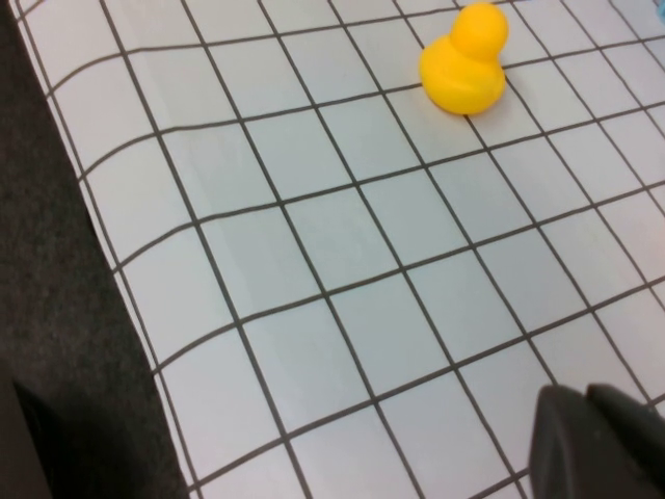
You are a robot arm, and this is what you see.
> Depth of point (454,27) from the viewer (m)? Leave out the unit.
0.317
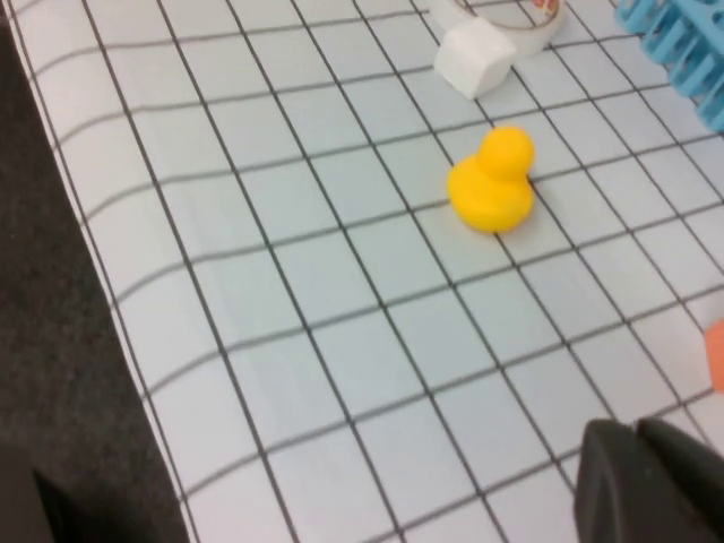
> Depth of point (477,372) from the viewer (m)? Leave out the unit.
0.308
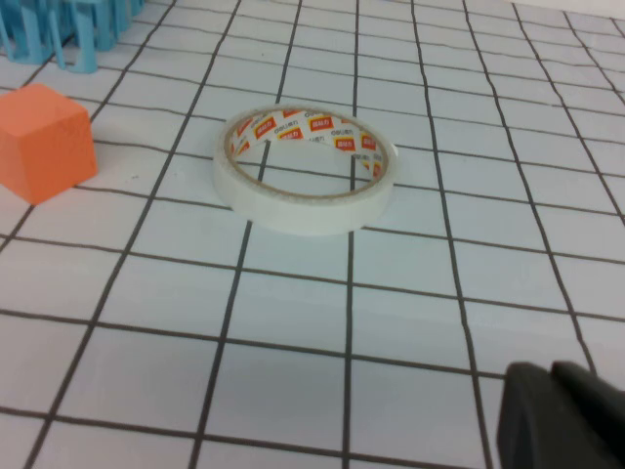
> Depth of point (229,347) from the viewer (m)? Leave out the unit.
0.241
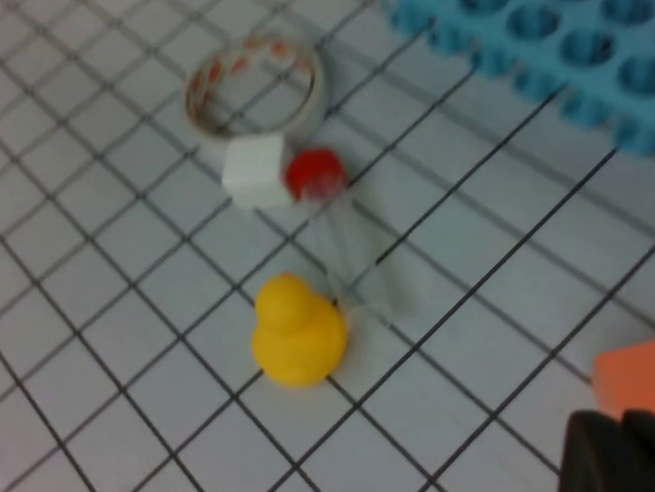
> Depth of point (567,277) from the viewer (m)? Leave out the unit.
0.355
